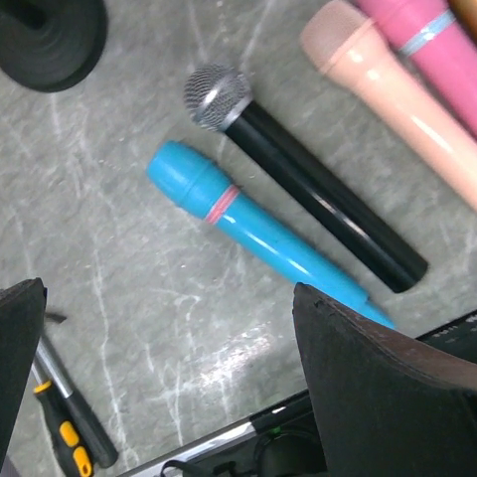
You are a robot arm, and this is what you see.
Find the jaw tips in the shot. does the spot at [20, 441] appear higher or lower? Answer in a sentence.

In the shot, the spot at [20, 441] appears lower than the jaw tips.

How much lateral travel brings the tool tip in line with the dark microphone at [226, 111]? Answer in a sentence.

Lining my fingers up with the dark microphone at [226, 111] takes a sideways move of 34 millimetres to the right.

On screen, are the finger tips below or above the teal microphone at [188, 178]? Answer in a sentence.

In the photo, the finger tips are below the teal microphone at [188, 178].

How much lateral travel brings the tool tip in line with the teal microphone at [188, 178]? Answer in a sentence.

Lining my fingers up with the teal microphone at [188, 178] takes a sideways move of 6 millimetres to the right.

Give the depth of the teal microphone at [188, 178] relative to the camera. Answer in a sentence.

The scene depth at the teal microphone at [188, 178] is 330 millimetres.

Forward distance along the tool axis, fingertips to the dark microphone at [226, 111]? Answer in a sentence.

Looking down the gripper's axis, the fingertips are behind the dark microphone at [226, 111] by 195 millimetres.

